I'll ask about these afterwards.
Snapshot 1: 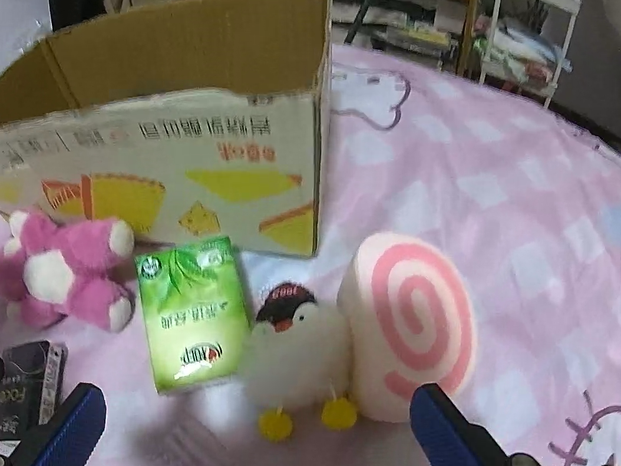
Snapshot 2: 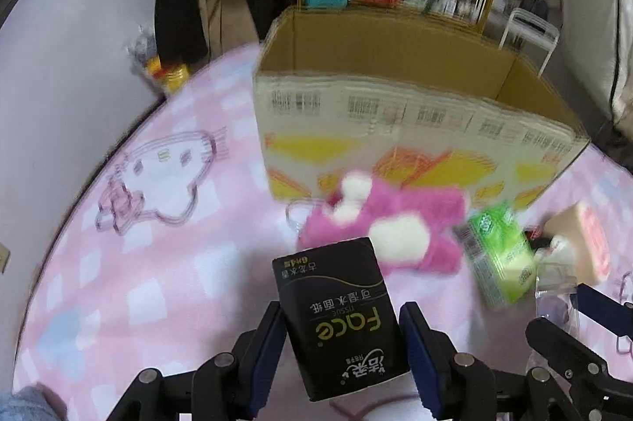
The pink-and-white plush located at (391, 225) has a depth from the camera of 16.6 centimetres.
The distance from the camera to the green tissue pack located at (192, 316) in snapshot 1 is 17.5 centimetres.
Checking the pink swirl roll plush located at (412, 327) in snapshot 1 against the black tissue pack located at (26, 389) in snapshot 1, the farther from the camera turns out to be the black tissue pack.
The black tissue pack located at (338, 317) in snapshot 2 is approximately 4.5 centimetres in width.
